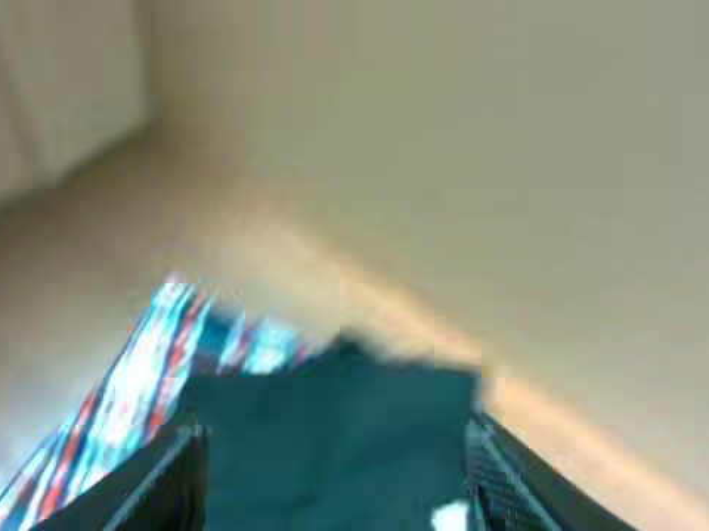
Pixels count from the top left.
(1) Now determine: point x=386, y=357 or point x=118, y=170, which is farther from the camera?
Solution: point x=118, y=170
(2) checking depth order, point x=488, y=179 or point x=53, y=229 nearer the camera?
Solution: point x=488, y=179
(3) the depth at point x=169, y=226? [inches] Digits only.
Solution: 15.6
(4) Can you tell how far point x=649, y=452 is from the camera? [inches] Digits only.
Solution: 14.7
